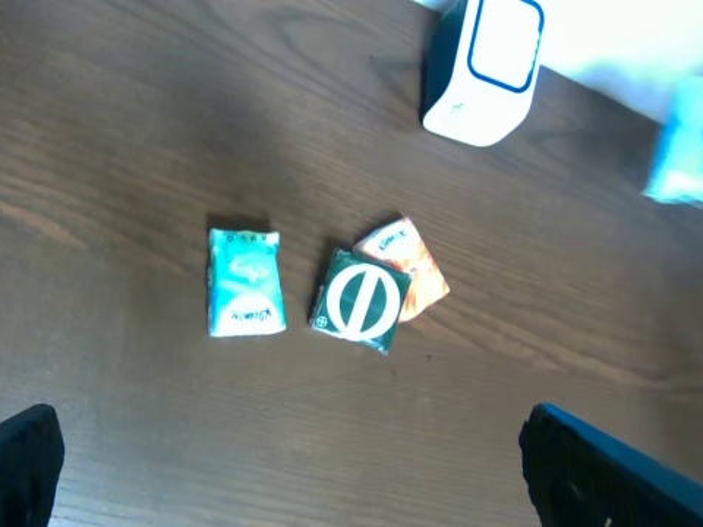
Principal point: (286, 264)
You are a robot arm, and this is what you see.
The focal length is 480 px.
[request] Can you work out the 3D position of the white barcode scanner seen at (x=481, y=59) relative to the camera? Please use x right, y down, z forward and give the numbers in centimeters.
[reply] (16.9, -18.0, 41.5)
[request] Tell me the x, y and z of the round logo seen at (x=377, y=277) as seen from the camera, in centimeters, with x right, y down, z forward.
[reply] (6.7, 1.0, 35.9)
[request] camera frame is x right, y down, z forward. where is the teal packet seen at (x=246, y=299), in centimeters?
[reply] (-2.9, 2.4, 33.0)
